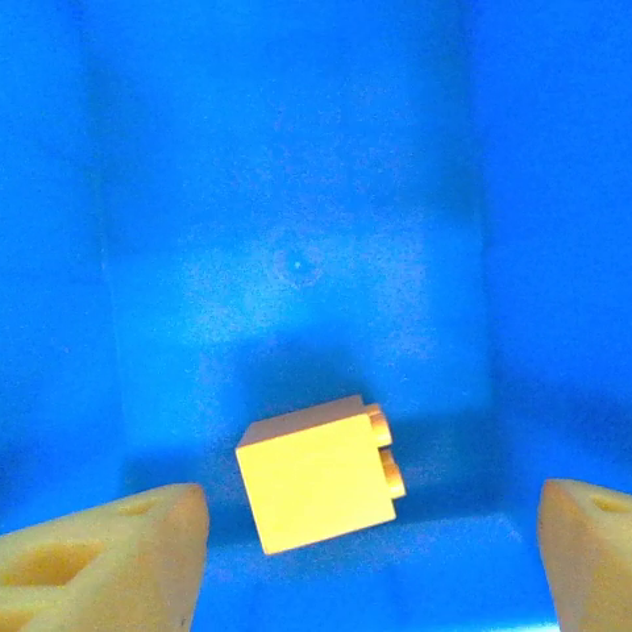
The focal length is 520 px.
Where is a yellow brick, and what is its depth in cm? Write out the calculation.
Position in the image: (320, 479)
Opposite edges: (246, 492), (390, 454)
Size in pixels = sqrt((390 - 246)^2 + (492 - 454)^2) = 149 px
Physical size: about 4.5 cm
Depth = focal length * physical size / size in pixels = 520 * 4.5 / 149 = 15.7 cm
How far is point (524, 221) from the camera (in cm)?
14.3
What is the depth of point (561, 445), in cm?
13.1
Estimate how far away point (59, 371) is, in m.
0.14
